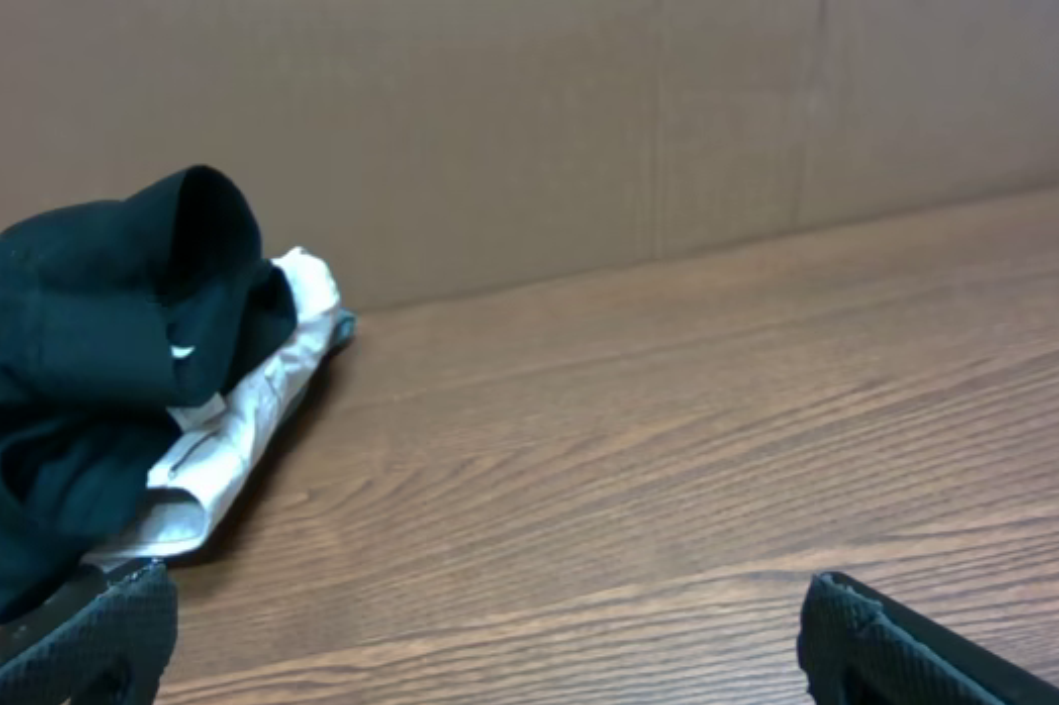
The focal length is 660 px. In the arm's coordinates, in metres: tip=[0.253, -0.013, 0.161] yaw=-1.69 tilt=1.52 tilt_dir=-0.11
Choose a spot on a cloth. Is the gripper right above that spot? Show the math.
Cloth: pixel (98, 316)
Where the gripper would land: below the image
Gap right in the image ≈ -0.202 m
Gap up in the image ≈ 0.224 m
Image right, in the arm's axes = (cos(yaw), sin(yaw)) = (cos(-1.69), sin(-1.69)) = (-0.119, -0.993)
Image up, in the arm's axes = (-sin(yaw), cos(yaw)) = (0.993, -0.119)
Move = gap right × image right + gap up × image up = -0.202 × (-0.119, -0.993) + 0.224 × (0.993, -0.119) = (0.246, 0.174) m
Target = tip + move = (0.253, -0.013) + (0.246, 0.174) = (0.499, 0.161) m
Distance to move = √(0.246² + 0.174²) = 0.301 m
Lined up (within 0.02 m)? 0.301 ≥ 0.02, so no
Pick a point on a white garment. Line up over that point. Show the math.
White garment: pixel (229, 427)
Where the gripper would land: below the image
Gap right in the image ≈ -0.157 m
Gap up in the image ≈ 0.222 m
Image right, in the arm's axes = (cos(yaw), sin(yaw)) = (cos(-1.69), sin(-1.69)) = (-0.119, -0.993)
Image up, in the arm's axes = (-sin(yaw), cos(yaw)) = (0.993, -0.119)
Move = gap right × image right + gap up × image up = -0.157 × (-0.119, -0.993) + 0.222 × (0.993, -0.119) = (0.239, 0.129) m
Target = tip + move = (0.253, -0.013) + (0.239, 0.129) = (0.492, 0.116) m
Distance to move = √(0.239² + 0.129²) = 0.272 m
Lined up before moving (within 0.02 m)? 0.272 ≥ 0.02, so no
